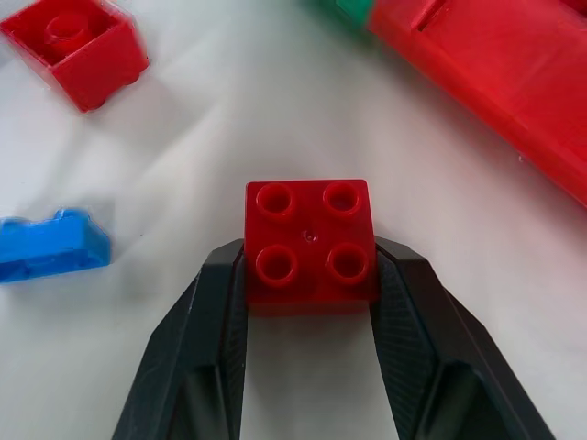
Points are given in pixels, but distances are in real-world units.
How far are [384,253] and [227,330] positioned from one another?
39 mm

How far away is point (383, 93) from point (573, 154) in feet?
0.210

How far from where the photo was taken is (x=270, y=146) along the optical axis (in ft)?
0.412

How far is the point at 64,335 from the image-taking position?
102 mm

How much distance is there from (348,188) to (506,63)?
55 millimetres

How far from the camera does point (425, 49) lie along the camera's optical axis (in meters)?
0.104

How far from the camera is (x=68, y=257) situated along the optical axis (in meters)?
0.098

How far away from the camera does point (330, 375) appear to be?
0.090m

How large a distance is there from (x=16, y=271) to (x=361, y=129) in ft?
0.377

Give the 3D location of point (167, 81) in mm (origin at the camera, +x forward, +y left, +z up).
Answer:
(140, 47, 54)

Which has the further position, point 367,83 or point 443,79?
point 367,83

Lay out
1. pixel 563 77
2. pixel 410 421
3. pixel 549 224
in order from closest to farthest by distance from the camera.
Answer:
pixel 410 421
pixel 563 77
pixel 549 224

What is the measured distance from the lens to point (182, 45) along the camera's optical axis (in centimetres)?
14.7

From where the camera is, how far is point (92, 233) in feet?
0.329

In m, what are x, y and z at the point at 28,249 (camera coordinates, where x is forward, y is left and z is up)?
(0.094, 0.068, -0.008)

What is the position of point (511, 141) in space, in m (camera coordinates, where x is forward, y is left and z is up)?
(0.099, -0.062, 0.022)

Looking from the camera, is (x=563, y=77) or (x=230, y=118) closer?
(x=563, y=77)

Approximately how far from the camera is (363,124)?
0.420 feet

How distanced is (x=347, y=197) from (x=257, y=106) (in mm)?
62

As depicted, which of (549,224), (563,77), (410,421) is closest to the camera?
(410,421)

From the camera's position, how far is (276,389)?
0.090 m

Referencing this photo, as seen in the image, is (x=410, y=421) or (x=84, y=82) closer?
(x=410, y=421)

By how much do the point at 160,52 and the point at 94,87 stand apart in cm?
3.7
